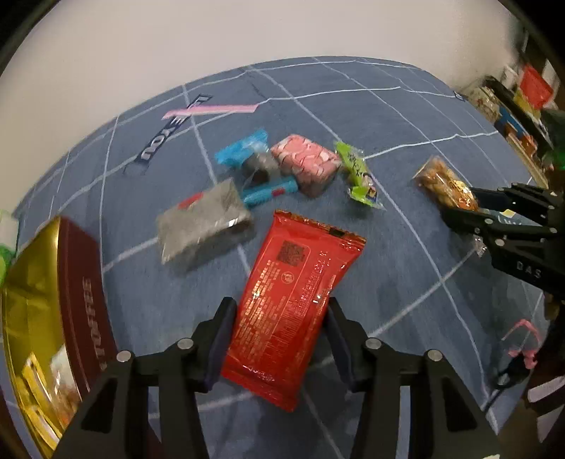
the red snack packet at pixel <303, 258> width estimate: 4.5 centimetres
